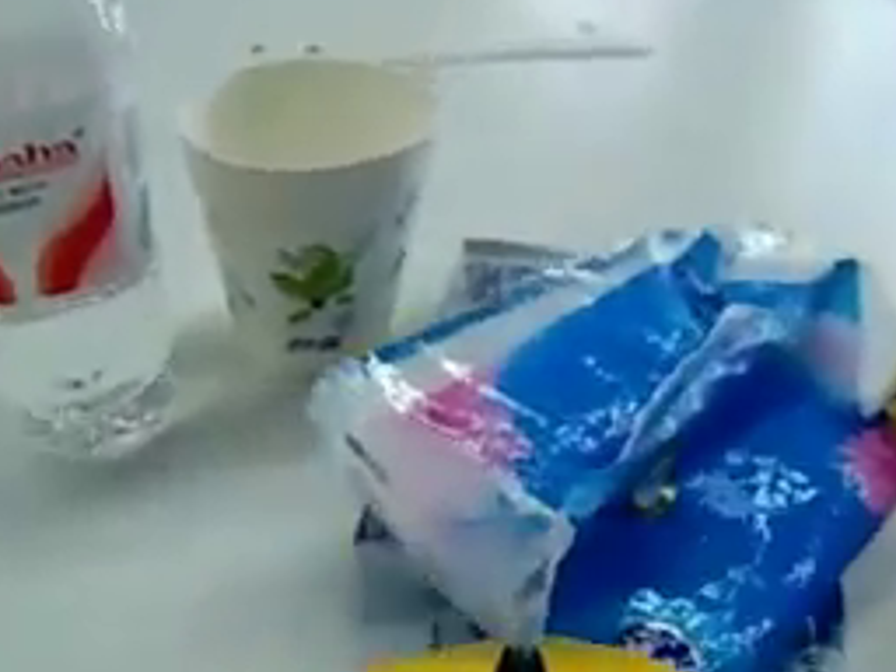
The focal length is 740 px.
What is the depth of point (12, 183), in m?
0.128
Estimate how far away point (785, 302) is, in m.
0.187
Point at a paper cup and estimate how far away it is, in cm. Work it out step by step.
Pixel: (288, 131)
Edge pixels: (204, 211), (411, 211)
Apparent size = 411 − 204 = 207 px
True size ≈ 5.6 cm
Depth = focal length × true size / apparent size = 740 × 5.6 / 207 = 20.0 cm
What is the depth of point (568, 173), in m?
0.345
